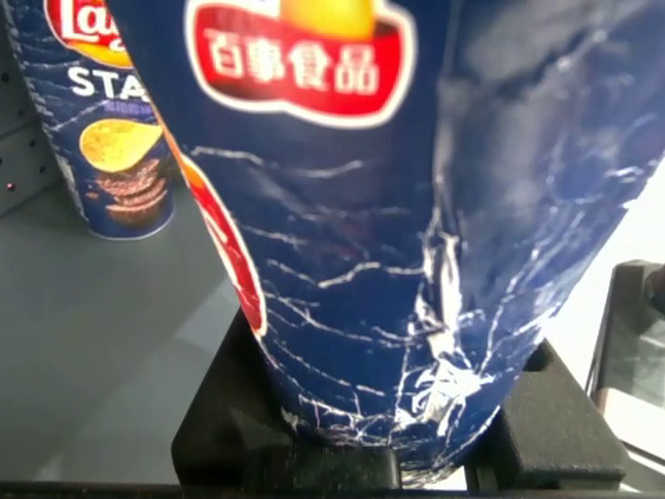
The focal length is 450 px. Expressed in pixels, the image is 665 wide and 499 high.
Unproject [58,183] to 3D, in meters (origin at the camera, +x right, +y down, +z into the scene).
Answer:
(-0.203, -0.049, 0.335)

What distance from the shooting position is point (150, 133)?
25.7cm

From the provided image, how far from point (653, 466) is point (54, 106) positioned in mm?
524

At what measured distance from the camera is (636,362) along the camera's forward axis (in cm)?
46.0

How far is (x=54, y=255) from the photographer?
0.298 metres

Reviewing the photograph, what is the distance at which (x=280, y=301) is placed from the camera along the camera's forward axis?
2.18 inches

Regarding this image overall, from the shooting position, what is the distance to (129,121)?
0.801 ft

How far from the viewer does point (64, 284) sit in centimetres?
28.7

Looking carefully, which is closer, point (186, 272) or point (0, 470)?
point (0, 470)

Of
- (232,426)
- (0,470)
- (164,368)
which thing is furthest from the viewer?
(164,368)

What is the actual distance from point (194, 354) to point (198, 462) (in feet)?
0.719

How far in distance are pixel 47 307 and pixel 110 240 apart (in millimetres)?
60

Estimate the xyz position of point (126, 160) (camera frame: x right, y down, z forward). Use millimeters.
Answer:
(-120, -52, 265)

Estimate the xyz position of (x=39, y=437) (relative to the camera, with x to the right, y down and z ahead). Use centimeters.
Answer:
(-15.0, 9.7, 23.0)

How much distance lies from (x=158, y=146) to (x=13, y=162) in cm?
12.1

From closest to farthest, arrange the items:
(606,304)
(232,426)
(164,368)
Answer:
(232,426) → (164,368) → (606,304)

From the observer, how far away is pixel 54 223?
0.313 m

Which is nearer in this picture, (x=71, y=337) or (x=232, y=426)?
(x=232, y=426)

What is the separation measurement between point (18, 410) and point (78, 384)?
0.029 meters

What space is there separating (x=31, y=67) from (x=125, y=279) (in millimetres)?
134

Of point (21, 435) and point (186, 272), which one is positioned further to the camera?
point (186, 272)

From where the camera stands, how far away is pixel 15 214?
0.311 metres

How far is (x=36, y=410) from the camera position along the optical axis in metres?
0.238
